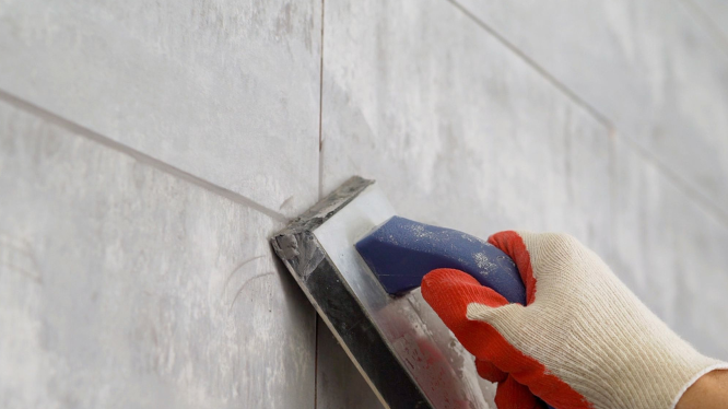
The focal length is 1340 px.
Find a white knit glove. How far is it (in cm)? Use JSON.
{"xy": [570, 340], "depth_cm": 56.7}
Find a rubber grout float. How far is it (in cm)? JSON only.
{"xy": [443, 380], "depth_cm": 62.6}
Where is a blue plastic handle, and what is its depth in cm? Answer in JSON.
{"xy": [494, 270], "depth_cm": 60.7}
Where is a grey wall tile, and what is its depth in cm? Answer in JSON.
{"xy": [483, 185], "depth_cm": 78.4}
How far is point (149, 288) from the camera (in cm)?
55.5
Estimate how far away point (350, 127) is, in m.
0.679
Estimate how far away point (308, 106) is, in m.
0.651
